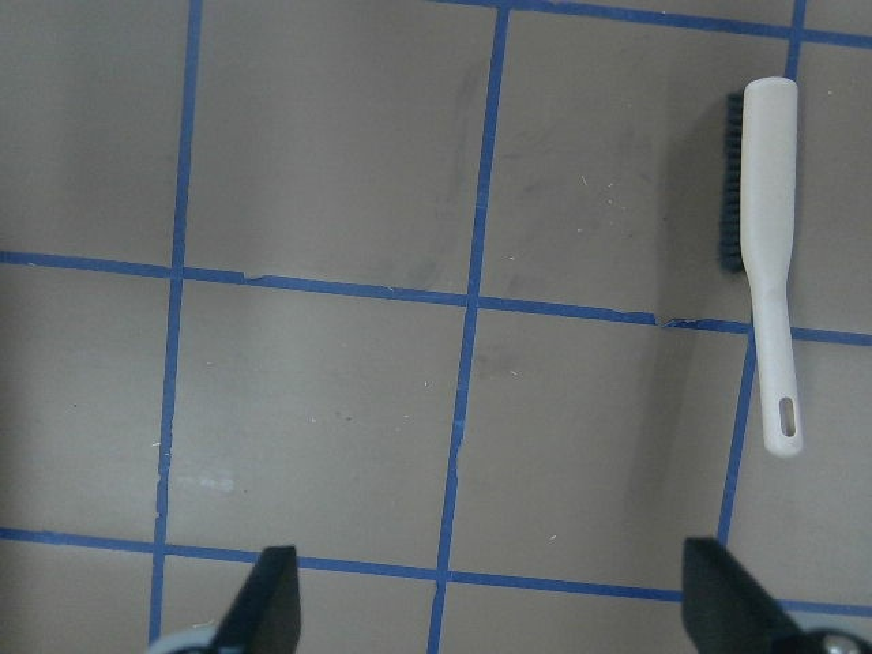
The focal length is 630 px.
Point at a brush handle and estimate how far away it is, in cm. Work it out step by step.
Pixel: (767, 183)
Edges: (768, 78), (772, 452)
Size in pixels = sqrt((772 - 768)^2 + (452 - 78)^2) = 374 px
Physical size: about 26.7 cm
Distance = focal length * physical size / size in pixels = 630 * 26.7 / 374 = 45.0 cm
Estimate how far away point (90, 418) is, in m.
0.53
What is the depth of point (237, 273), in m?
0.52
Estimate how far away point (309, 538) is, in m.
0.54
